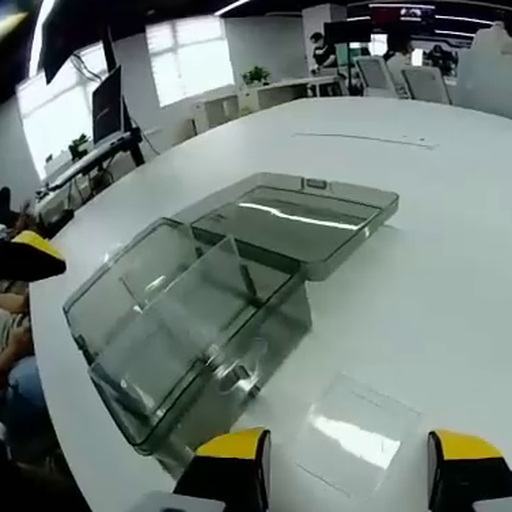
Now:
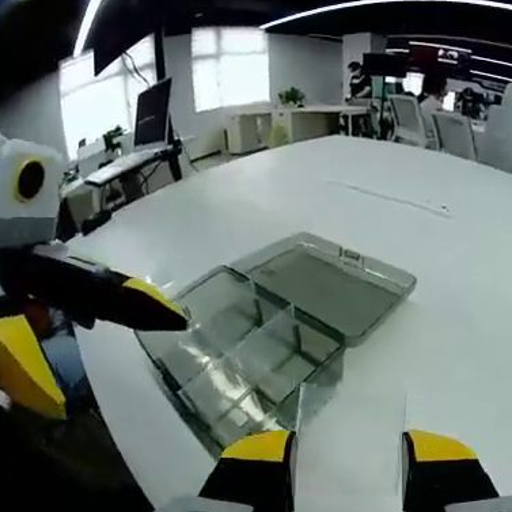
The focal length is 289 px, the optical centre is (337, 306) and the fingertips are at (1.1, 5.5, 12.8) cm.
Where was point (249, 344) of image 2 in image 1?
[176, 291]
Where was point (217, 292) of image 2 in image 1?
[158, 247]
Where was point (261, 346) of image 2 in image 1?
[200, 298]
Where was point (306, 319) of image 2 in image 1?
[259, 256]
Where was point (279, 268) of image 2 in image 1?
[230, 212]
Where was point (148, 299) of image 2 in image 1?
[33, 250]
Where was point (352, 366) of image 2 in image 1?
[321, 308]
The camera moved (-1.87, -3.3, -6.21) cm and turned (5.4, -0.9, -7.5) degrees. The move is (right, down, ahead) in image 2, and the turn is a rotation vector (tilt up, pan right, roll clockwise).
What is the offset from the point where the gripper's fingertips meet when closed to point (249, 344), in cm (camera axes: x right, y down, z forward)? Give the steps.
Same point in image 1: (176, 291)
Lens distortion: too large to triangulate
Estimated depth: about 20.3 cm
Right of the camera: about -6.5 cm
Down from the camera: about 2.8 cm
From the fingertips = (right, down, depth) - fingertips = (-6.5, 2.8, 20.3) - (1.1, 5.5, 12.8) = (-7.6, -2.7, 7.5) cm
Would the fingertips close on that exact spot? no
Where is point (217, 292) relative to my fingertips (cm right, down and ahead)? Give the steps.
Same point in image 1: (158, 247)
Lens distortion: too large to triangulate
Estimated depth: about 28.5 cm
Right of the camera: about -12.6 cm
Down from the camera: about -1.4 cm
From the fingertips = (right, down, depth) - fingertips = (-12.6, -1.4, 28.5) - (1.1, 5.5, 12.8) = (-13.7, -6.9, 15.7) cm
Would the fingertips close on that exact spot? no
